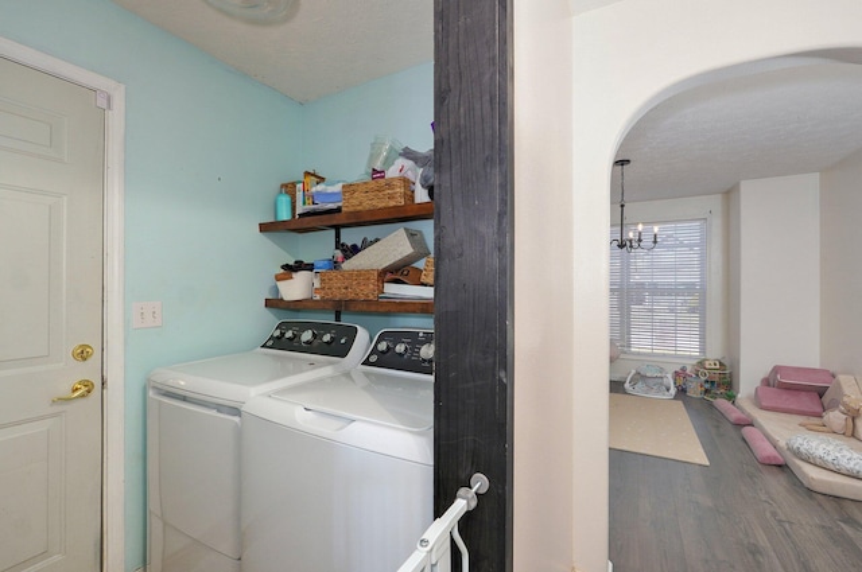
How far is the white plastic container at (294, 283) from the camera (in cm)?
213.5
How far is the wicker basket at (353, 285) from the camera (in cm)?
189.6
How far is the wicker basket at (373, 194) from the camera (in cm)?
181.2
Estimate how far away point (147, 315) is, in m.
1.71
